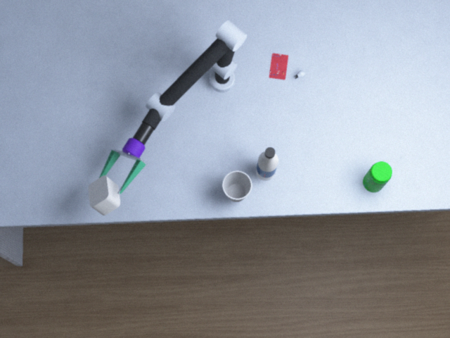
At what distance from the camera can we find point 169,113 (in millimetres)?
2560

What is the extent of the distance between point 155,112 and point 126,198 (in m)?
0.289

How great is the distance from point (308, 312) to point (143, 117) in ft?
3.758

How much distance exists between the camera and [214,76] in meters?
2.665

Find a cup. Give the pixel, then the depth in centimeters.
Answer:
(237, 186), 261.2 centimeters

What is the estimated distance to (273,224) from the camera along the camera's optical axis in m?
3.413

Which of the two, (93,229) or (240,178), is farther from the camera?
(93,229)

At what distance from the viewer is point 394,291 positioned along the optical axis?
3351 mm

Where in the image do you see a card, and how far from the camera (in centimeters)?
(278, 66), 271.2 centimeters

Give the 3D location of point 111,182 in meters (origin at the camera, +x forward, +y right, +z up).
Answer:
(2.493, -0.336, -0.041)

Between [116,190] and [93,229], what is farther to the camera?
[93,229]

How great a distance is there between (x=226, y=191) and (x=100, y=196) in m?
0.381

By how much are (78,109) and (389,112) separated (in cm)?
99.0

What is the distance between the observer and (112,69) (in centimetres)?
270.5

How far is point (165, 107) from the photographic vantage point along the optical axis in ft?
8.294

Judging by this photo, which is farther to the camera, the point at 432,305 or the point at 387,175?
the point at 432,305

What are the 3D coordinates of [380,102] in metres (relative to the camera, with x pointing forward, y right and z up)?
(2.686, 0.495, 0.212)

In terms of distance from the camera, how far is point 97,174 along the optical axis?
262.0cm

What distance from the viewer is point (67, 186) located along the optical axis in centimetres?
261.0
